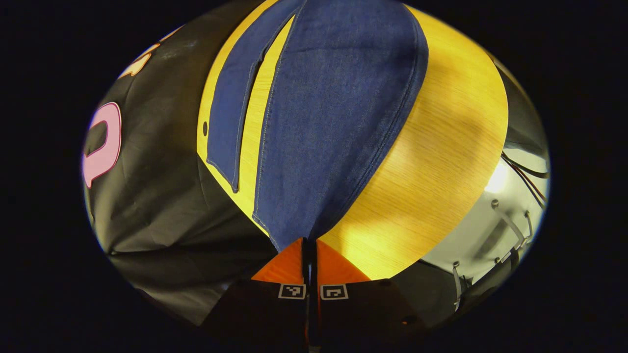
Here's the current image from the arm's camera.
The distance between the camera and the spot at pixel (388,173) comes out to 0.134m.
The 3D distance between the spot at pixel (288,222) and the spot at pixel (416,256) comes to 0.190m.
When the spot at pixel (416,256) and the spot at pixel (179,199) are compared by camera distance, the farther is the spot at pixel (179,199).
The camera sees the spot at pixel (324,135) at a depth of 0.159m.
The depth of the spot at pixel (376,110) is 0.117m.
From the viewpoint of this photo, the spot at pixel (232,174) is 0.319m away.
From the lens, the spot at pixel (288,222) is about 0.235m away.
